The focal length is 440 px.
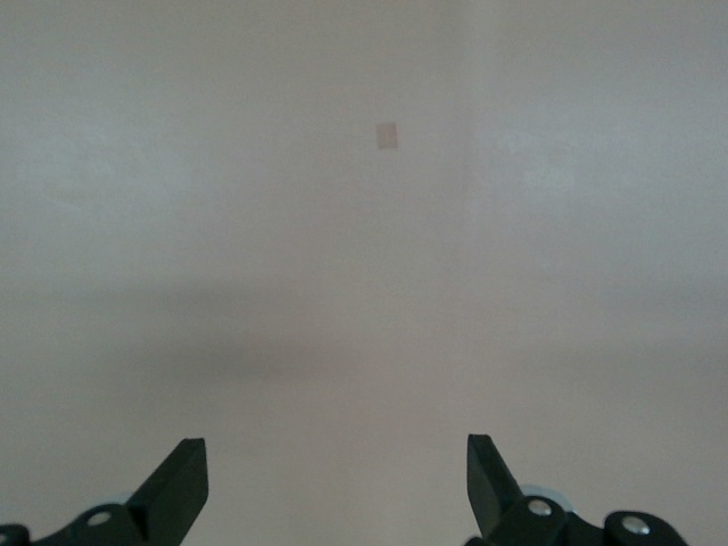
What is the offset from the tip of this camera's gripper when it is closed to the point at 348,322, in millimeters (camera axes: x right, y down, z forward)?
(-13, -7, 385)

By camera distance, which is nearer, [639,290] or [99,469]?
[639,290]

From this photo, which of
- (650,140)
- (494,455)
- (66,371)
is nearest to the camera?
(494,455)

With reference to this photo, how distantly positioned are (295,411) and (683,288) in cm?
50.7

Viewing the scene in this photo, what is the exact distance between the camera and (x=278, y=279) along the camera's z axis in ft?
1.779

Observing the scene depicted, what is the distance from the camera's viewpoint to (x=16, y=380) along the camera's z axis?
1.862 ft

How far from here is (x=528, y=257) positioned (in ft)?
1.749

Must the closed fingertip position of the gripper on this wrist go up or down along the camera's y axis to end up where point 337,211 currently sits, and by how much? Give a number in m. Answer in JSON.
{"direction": "up", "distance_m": 0.142}

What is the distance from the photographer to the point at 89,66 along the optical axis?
20.02 inches

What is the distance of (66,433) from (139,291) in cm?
22.3

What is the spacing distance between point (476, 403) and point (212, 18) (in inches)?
21.98

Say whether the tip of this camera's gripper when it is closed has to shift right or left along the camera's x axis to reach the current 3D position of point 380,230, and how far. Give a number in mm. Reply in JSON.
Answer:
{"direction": "right", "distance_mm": 26}

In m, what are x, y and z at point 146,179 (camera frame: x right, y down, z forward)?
(-0.266, -0.119, 0.527)

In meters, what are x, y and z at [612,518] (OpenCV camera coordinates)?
(0.056, 0.055, 0.099)

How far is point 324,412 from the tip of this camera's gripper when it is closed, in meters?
0.421

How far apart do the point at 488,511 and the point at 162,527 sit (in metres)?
0.090

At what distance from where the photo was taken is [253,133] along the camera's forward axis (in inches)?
20.34

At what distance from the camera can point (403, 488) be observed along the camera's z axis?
1.911 feet

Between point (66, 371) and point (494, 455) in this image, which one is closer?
point (494, 455)

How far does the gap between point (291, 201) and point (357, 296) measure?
0.139 m

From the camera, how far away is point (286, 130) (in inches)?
20.30

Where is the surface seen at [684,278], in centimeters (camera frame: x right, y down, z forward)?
(38.7, 0.0, 53.4)

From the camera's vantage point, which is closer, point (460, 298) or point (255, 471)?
point (460, 298)

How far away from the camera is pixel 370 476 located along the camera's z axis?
580mm

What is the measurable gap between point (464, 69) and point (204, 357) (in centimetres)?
47.0

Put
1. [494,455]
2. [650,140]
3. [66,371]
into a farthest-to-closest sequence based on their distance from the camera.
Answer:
[66,371] > [650,140] > [494,455]

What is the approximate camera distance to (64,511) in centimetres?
59.5
